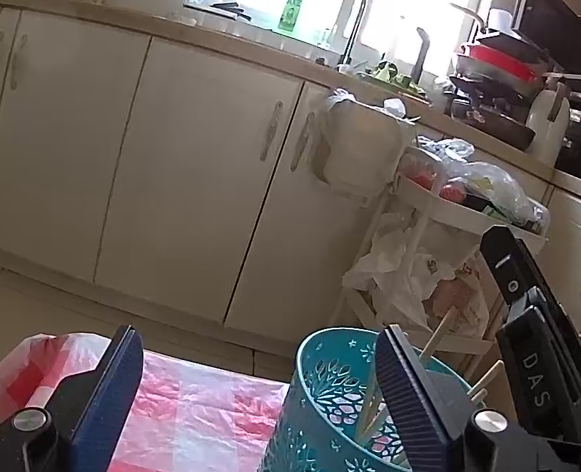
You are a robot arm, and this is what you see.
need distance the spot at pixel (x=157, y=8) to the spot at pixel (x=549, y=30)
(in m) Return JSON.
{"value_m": 1.39}
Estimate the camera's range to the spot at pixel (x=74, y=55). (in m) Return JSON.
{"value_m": 0.90}
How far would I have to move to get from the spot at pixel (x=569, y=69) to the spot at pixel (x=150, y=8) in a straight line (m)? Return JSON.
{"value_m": 1.53}
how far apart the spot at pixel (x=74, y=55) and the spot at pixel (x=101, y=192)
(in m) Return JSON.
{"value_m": 0.35}
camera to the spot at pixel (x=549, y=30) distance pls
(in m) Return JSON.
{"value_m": 1.24}
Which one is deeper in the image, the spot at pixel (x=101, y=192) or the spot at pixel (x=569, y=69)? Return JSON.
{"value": "spot at pixel (x=569, y=69)"}
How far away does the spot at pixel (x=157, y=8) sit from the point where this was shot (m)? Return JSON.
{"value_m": 1.34}
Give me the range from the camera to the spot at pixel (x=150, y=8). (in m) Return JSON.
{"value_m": 1.33}
